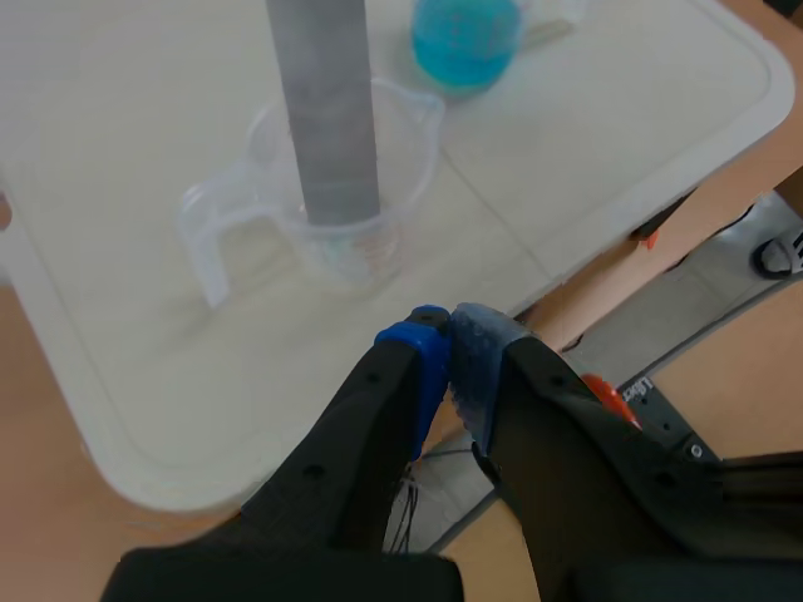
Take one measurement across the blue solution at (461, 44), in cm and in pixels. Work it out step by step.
True span ≈ 7.1 cm
Edge pixels: (413, 44), (517, 44)
Span in the image = 517 - 413 = 104 px
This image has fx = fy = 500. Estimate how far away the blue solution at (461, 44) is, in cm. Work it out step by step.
Distance = focal length * true span / span in the image = 500 * 7.1 / 104 = 34.1 cm
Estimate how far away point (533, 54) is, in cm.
36.2
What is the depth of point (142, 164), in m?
0.316
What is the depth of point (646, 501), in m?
0.063
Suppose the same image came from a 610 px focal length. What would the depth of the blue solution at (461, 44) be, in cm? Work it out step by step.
Distance = focal length * true span / span in the image = 610 * 7.1 / 104 = 41.6 cm
